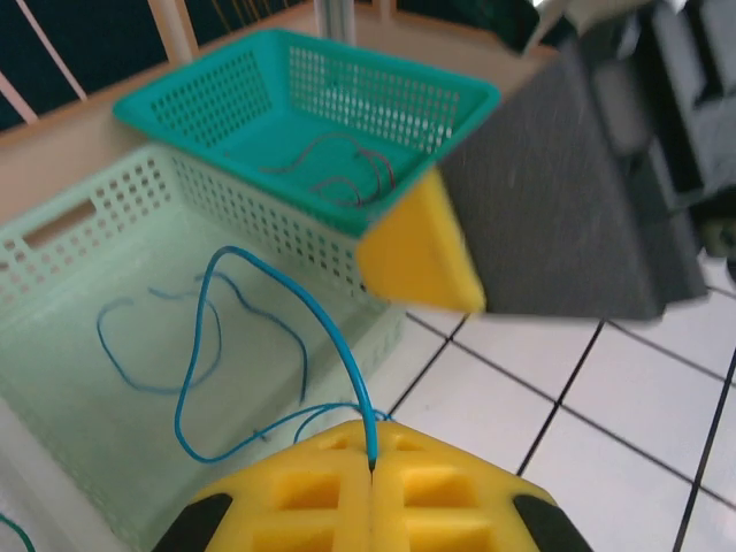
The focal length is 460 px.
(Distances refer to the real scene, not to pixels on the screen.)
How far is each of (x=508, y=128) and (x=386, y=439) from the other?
65 mm

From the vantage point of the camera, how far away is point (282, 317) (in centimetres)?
41.6

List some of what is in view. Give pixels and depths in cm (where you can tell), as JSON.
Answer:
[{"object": "pale green basket", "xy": [69, 230], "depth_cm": 43.2}, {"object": "blue cable", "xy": [363, 403]}, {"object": "teal basket", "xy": [230, 92], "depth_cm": 58.7}]

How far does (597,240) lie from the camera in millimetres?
91

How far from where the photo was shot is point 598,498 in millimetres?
309

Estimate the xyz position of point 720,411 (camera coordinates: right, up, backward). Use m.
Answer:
(0.273, -0.102, -0.347)

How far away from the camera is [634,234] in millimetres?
91

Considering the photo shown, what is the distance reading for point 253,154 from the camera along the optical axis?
0.587m

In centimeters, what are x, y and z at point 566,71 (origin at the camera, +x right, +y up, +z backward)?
(3.9, 4.0, -8.7)

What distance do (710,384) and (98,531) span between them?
0.430 meters

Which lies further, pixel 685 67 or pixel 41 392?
pixel 41 392

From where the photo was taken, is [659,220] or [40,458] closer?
[659,220]

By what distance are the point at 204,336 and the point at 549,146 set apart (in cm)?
37.2

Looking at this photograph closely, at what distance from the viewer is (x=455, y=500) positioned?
2.86 inches

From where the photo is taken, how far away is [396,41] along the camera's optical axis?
2.173ft

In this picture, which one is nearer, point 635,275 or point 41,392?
point 635,275

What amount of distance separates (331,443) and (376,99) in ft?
1.790

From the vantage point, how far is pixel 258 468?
0.072m
